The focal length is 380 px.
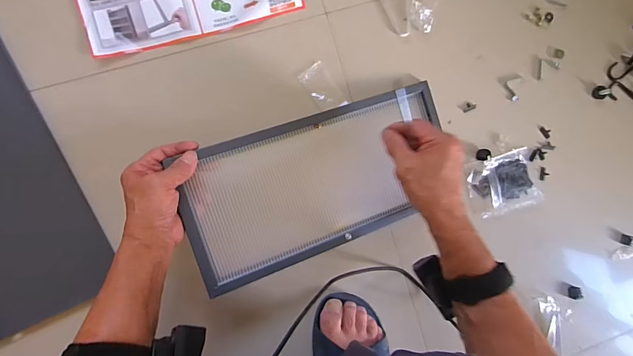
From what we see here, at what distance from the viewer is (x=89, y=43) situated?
0.47 metres

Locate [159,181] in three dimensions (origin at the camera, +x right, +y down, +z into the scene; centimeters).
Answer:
(-16.6, 0.4, 40.3)

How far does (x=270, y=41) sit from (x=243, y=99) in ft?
0.28

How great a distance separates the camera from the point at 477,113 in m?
0.56

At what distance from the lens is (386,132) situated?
0.44 m

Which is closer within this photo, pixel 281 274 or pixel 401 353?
pixel 401 353

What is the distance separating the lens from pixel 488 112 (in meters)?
0.56

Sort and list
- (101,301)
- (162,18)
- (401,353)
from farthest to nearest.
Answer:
(162,18), (101,301), (401,353)

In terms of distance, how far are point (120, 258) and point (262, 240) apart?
163 mm

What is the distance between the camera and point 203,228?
1.481 feet

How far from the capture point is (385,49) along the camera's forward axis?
1.748ft

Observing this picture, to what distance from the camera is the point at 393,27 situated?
0.53 metres

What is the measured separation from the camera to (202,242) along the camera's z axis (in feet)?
1.48

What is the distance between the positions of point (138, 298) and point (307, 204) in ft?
0.73

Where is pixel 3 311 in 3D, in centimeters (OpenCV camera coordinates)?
(-39.7, 17.0, 48.4)

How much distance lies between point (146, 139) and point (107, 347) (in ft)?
0.89

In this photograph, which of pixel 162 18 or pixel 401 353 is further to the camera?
pixel 162 18

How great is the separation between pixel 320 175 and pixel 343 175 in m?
0.03

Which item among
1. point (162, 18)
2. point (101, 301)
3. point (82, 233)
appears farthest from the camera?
point (82, 233)

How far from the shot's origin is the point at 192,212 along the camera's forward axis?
445mm

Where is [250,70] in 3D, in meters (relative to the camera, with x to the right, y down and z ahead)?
(-0.090, -0.146, 0.518)

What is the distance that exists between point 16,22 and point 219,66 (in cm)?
24.3
